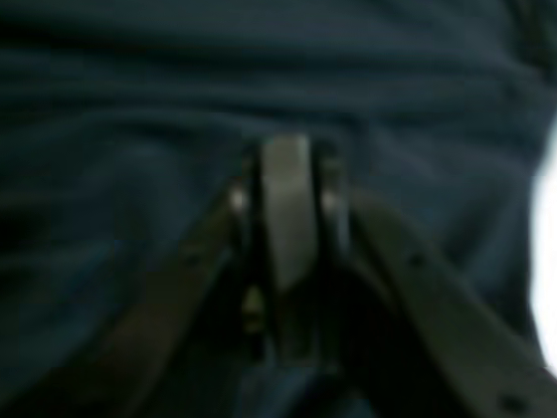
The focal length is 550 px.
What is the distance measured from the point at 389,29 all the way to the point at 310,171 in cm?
15.4

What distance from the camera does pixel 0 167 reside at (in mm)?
176

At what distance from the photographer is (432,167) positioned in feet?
0.73

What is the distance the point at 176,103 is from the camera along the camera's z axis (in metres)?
0.20

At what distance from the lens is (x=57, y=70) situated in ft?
0.61

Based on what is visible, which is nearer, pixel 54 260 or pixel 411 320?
pixel 411 320

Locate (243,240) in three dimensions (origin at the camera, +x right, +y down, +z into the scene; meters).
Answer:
(-0.006, 0.005, 0.092)

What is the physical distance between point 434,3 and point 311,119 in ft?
0.28

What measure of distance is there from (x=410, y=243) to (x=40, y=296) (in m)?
0.13

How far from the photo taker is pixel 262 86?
8.16 inches

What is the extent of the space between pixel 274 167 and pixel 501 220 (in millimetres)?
164

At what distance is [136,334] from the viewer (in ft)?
0.22

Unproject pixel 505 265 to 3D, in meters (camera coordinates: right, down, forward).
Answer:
(0.096, 0.024, 0.225)

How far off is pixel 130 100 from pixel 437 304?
0.490ft

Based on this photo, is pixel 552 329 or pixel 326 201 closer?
pixel 326 201

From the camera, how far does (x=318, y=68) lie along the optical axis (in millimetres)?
215

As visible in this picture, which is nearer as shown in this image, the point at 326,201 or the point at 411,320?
the point at 411,320

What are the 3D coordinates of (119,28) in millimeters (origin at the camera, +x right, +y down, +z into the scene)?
(-54, -62, 192)

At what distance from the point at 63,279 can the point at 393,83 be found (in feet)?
0.48

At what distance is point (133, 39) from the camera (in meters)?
0.19

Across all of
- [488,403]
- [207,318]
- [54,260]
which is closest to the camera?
[488,403]

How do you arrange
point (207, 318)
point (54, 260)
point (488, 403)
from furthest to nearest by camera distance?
point (54, 260), point (207, 318), point (488, 403)

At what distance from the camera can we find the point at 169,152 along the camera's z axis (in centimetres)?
19.2
